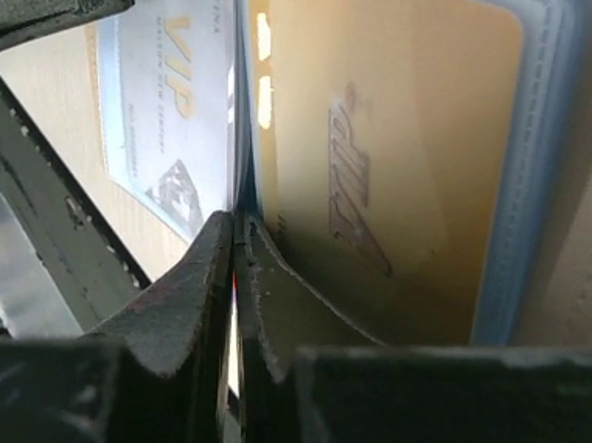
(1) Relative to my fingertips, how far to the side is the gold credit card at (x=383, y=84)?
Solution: Right 2.4 centimetres
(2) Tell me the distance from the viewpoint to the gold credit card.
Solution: 9.2 centimetres
